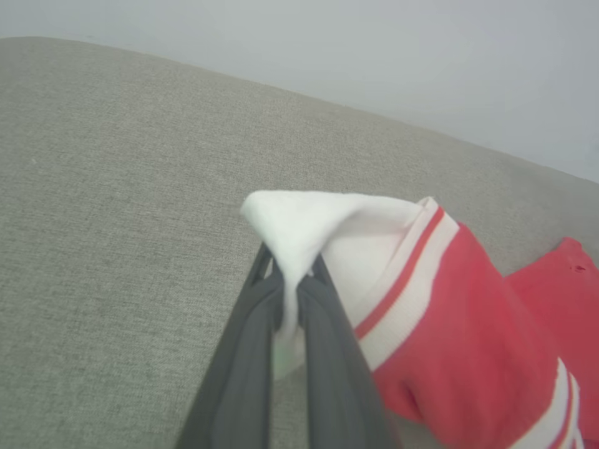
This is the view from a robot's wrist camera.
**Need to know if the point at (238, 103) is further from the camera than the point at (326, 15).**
No.

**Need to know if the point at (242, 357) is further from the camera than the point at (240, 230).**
No.

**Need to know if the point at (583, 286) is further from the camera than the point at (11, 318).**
Yes.

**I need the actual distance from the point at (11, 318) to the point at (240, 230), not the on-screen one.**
I get 135 mm.

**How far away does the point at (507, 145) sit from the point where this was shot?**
Looks like 686 mm.

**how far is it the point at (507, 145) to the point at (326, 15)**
I get 499 mm.

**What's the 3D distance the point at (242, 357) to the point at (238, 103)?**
roughly 346 mm

